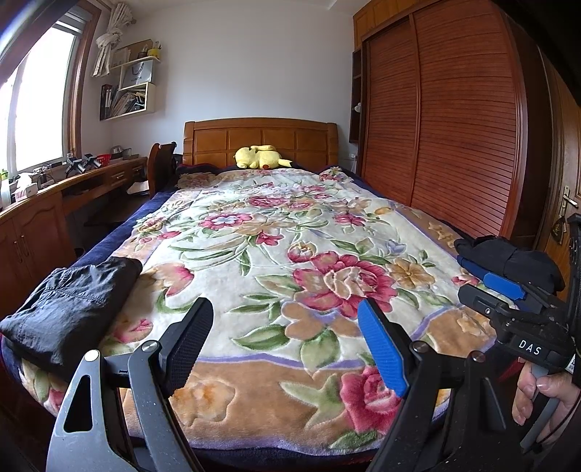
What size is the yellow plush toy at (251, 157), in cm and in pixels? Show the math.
True size ≈ 36.5 cm
Edges: (234, 158), (281, 157)
Size in pixels = sqrt((281 - 234)^2 + (158 - 157)^2) = 47 px
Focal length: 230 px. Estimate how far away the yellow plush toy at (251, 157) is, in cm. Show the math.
Distance = focal length * true size / size in pixels = 230 * 36.5 / 47 = 178.6 cm
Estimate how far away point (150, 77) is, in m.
1.235
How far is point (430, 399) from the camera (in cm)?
4.7
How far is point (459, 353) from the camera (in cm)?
27.8
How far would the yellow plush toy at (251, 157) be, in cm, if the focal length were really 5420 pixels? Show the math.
Distance = focal length * true size / size in pixels = 5420 * 36.5 / 47 = 4209.1 cm
